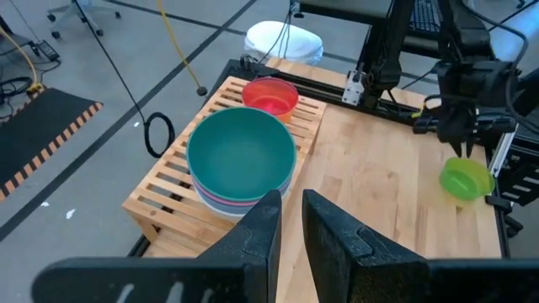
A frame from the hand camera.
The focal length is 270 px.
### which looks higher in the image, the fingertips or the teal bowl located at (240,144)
the teal bowl located at (240,144)

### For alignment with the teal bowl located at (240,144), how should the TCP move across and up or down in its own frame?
left: 61 millimeters; down: 78 millimeters

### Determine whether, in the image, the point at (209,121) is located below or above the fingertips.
above

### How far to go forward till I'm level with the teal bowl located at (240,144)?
315 millimeters

